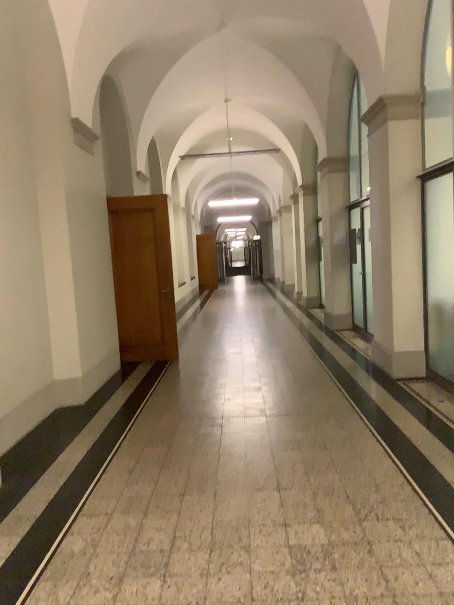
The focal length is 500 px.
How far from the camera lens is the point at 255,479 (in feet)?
10.9

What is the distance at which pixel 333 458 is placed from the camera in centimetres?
356

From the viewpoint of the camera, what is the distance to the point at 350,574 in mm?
2305

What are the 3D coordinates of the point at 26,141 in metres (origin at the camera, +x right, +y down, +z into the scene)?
(-1.92, -1.51, 4.79)

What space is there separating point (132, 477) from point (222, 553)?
110cm

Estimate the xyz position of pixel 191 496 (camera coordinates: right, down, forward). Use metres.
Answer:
(-0.23, 1.21, 3.13)

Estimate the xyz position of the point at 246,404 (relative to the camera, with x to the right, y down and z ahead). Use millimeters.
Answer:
(173, 997, 4855)

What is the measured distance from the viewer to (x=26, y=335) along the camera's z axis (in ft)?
15.0

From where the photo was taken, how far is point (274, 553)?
2494 mm

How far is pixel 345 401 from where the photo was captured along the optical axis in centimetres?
481

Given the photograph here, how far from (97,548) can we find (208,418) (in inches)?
78.4

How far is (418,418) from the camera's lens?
4184mm

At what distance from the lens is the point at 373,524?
2709 millimetres

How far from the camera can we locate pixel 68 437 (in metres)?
4.23

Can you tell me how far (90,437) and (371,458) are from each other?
89.3 inches

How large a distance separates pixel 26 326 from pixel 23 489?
1.68m
